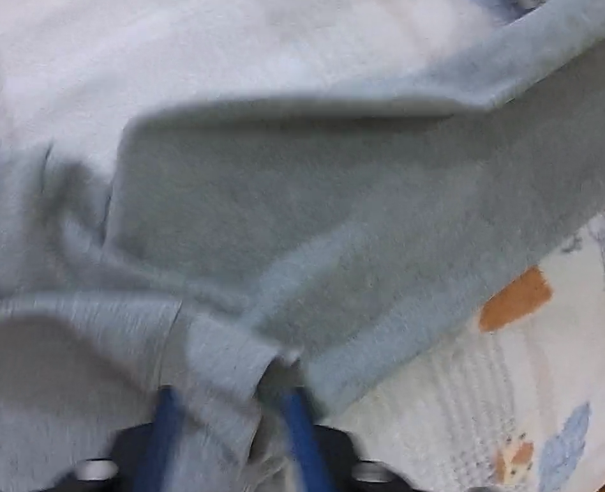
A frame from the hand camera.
Please report the distance between the lens and the spot at [377, 420]. In cm, please. Roughly is fine.
Answer: About 20 centimeters.
Guess how far the spot at [458, 473] is from the lens. In cm, please. Roughly is fine.
Answer: It's about 21 centimeters away.
Estimate how far from the lens the spot at [493, 393] is. In cm, please. Roughly is fine.
Answer: It's about 22 centimeters away.
Find the depth of the spot at [548, 391]. In cm, please. Roughly is fine.
Answer: Looks like 22 centimeters.
What's the camera depth reading for the spot at [477, 454]? In cm, please. Roughly is fine.
Answer: The depth is 21 centimeters.
The spot at [548, 391] and the spot at [377, 420]: distance? In cm, please. Roughly is fine.
Answer: Best guess: 13 centimeters.
What's the camera's distance to the spot at [410, 409]? In cm, please. Roughly is fine.
Answer: I'd estimate 21 centimeters.
camera to the spot at [479, 455] distance pls
In cm, please. Roughly is fine.
Answer: The depth is 21 centimeters.
